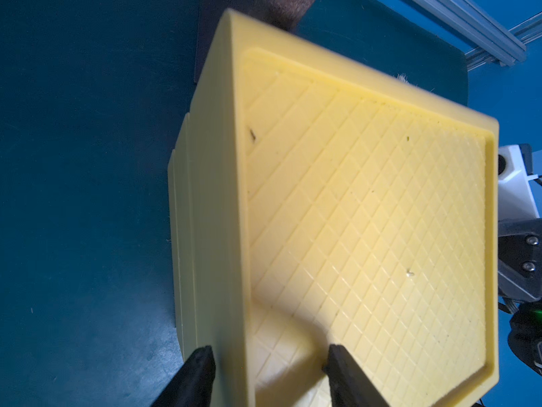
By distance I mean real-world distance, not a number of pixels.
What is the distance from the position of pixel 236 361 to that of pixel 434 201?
12.3 cm

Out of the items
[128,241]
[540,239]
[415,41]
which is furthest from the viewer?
[415,41]

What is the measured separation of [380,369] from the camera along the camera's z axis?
104mm

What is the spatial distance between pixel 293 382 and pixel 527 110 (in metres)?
0.802

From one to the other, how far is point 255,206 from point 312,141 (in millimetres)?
33

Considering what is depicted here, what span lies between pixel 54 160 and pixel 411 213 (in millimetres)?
304

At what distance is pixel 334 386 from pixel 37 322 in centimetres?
28.2

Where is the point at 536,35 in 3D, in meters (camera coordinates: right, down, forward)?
(0.609, -0.362, 0.524)

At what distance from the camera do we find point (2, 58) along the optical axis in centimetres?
20.7

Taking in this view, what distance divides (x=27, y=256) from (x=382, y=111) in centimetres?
31.1

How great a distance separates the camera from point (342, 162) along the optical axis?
0.095 m

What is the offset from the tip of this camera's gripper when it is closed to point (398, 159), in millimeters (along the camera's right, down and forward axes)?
(61, -72, 16)

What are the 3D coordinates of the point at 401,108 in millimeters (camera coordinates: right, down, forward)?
(63, -43, 110)

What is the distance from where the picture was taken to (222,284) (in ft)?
0.262

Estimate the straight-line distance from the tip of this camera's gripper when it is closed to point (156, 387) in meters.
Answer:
0.257

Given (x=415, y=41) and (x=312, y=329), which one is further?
(x=415, y=41)

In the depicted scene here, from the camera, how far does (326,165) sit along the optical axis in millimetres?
91

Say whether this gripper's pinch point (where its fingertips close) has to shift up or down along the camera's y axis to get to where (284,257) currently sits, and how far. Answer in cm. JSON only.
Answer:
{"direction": "up", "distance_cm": 3.4}

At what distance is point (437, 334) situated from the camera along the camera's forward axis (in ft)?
0.410

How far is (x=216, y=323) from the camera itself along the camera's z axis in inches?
3.38

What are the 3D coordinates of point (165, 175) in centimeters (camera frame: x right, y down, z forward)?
(-12.3, -3.0, 26.6)

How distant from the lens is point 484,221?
150 mm

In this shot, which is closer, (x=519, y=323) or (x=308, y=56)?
(x=308, y=56)

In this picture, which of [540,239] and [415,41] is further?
[415,41]

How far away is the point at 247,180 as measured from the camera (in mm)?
76

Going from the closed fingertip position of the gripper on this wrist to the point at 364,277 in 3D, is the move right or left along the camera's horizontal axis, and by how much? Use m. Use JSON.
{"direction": "right", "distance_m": 0.041}

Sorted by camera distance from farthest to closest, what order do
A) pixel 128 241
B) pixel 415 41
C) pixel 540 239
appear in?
pixel 415 41
pixel 128 241
pixel 540 239
